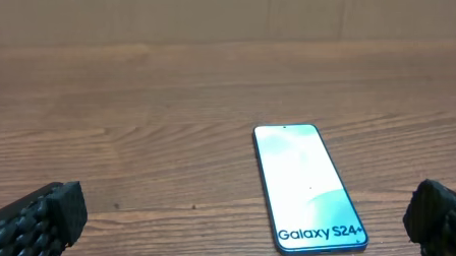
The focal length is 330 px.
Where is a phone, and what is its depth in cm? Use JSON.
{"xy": [318, 226], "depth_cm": 27.4}
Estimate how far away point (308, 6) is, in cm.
61.7
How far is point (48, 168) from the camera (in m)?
0.331
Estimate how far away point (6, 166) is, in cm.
33.0
